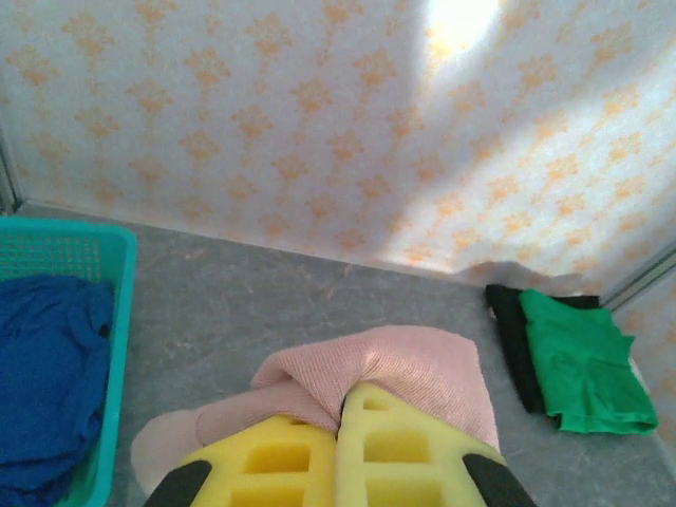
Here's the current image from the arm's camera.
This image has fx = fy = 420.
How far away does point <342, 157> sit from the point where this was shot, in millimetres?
650 millimetres

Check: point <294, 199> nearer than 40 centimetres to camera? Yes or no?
No

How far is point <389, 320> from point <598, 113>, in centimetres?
45.2 centimetres

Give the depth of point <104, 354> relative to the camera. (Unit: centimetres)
45.2 centimetres

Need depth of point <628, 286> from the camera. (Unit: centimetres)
90.0 centimetres

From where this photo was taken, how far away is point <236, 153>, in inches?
25.2 inches

